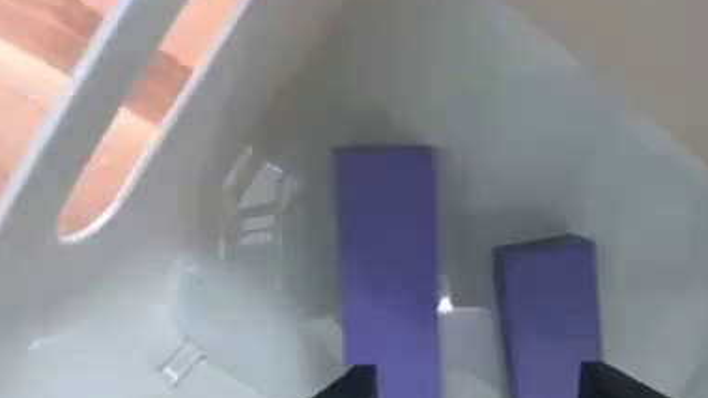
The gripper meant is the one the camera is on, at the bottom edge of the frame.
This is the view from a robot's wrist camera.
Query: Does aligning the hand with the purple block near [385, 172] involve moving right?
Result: No.
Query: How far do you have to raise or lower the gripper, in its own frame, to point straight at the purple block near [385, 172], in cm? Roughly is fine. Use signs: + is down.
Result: -3
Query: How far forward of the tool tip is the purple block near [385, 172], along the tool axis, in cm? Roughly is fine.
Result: 5
